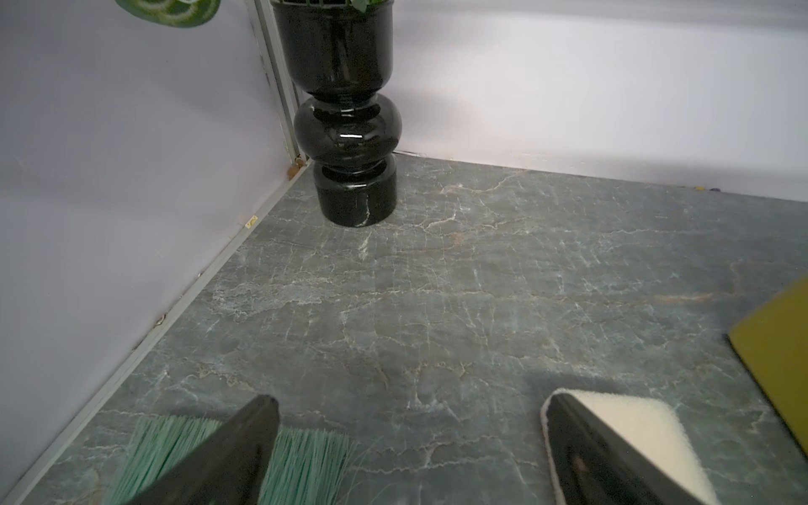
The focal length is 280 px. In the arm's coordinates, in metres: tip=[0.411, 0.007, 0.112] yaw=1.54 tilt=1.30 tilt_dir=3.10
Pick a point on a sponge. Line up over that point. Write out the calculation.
Sponge: at (621, 455)
Spot straight below the gripper: (403, 480)
Offset right in the picture ~ 0.049 m
Offset up in the picture ~ -0.019 m (measured parallel to the ground, though from here the point appears above the landing spot)
Picture right, in the arm's axes = (cos(yaw), sin(yaw)) = (cos(1.54), sin(1.54)) = (0.031, 1.000)
Picture up, in the arm's axes = (-sin(yaw), cos(yaw)) = (-1.000, 0.031)
Move = offset right * picture right + offset up * picture up = 0.049 * (0.031, 1.000) + (-0.019) * (-1.000, 0.031) = (0.021, 0.048) m
Target = tip + move = (0.411, 0.007) + (0.021, 0.048) = (0.432, 0.055) m
Length of the move = sqrt(0.021**2 + 0.048**2) = 0.052 m
Lined up before the move (within 0.02 m)? 0.052 >= 0.02, so no
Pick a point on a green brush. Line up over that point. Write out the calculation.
Green brush: at (309, 453)
Spot straight below the gripper: (403, 480)
Offset right in the picture ~ -0.057 m
Offset up in the picture ~ 0.012 m
Picture right, in the arm's axes = (cos(yaw), sin(yaw)) = (cos(1.54), sin(1.54)) = (0.031, 1.000)
Picture up, in the arm's axes = (-sin(yaw), cos(yaw)) = (-1.000, 0.031)
Move = offset right * picture right + offset up * picture up = -0.057 * (0.031, 1.000) + 0.012 * (-1.000, 0.031) = (-0.014, -0.057) m
Target = tip + move = (0.411, 0.007) + (-0.014, -0.057) = (0.397, -0.050) m
Length of the move = sqrt((-0.014)**2 + (-0.057)**2) = 0.059 m
Lined up before the move (within 0.02 m)? 0.059 >= 0.02, so no
